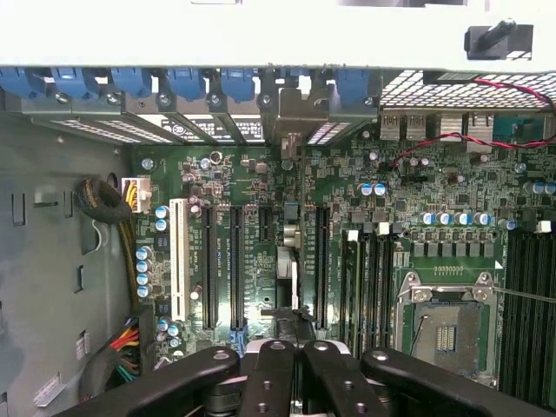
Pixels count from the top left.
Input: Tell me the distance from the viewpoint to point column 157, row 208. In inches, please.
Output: 9.5
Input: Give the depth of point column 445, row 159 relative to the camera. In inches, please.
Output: 9.7
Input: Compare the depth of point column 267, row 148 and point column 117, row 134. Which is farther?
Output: point column 267, row 148
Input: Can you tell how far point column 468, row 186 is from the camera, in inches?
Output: 9.8
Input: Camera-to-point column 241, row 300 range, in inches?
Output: 9.9
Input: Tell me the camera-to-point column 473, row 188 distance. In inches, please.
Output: 9.8
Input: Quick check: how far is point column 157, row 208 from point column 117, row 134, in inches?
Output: 2.5
